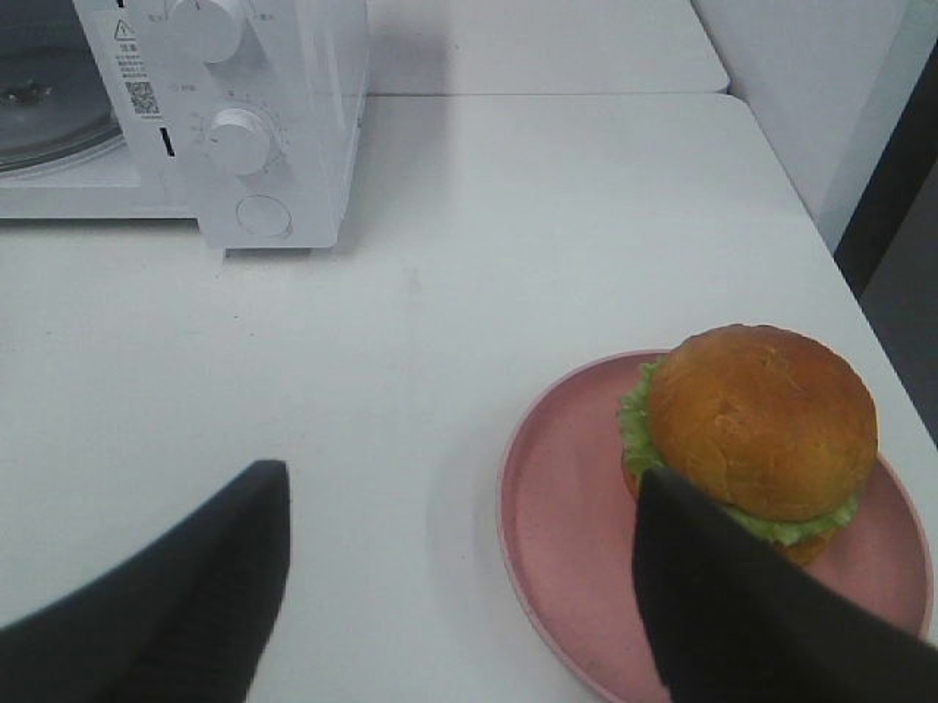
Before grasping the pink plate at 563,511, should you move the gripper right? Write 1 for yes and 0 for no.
1
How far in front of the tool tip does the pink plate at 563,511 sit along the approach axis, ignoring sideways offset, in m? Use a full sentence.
In the pointing direction, the distance still to close between the jaws and the pink plate at 563,511 is 0.203m.
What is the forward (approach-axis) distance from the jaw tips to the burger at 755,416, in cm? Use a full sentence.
Along the tool axis, the burger at 755,416 sits beyond the tool tip by 16.5cm.
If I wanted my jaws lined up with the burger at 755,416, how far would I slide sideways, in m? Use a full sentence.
The horizontal offset in the image from the tool tip to the burger at 755,416 is 0.120m to the right.
